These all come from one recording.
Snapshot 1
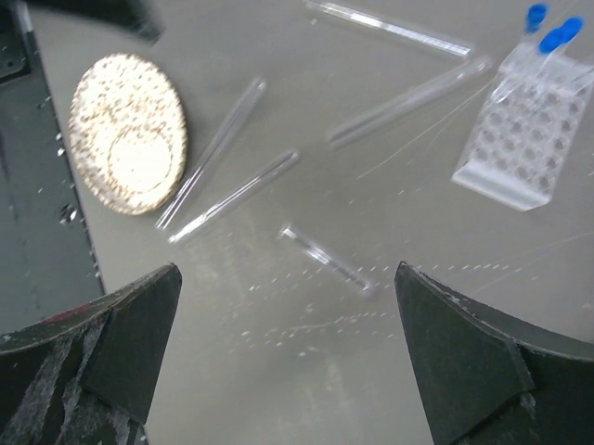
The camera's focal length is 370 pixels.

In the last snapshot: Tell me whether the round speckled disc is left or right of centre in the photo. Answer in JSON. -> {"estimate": "left"}
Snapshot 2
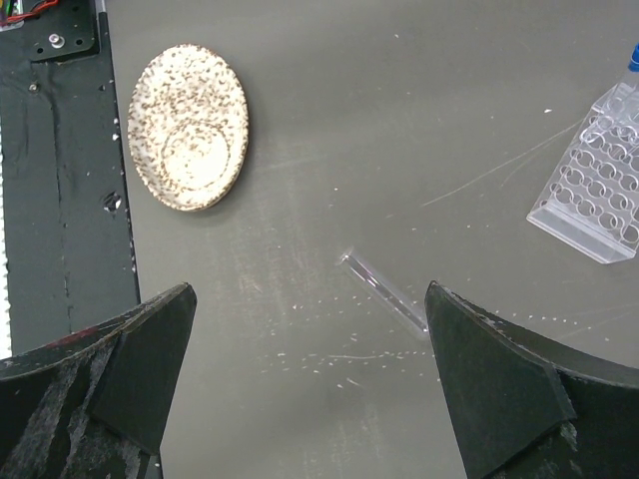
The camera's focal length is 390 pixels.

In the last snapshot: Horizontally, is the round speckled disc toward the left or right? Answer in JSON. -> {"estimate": "left"}
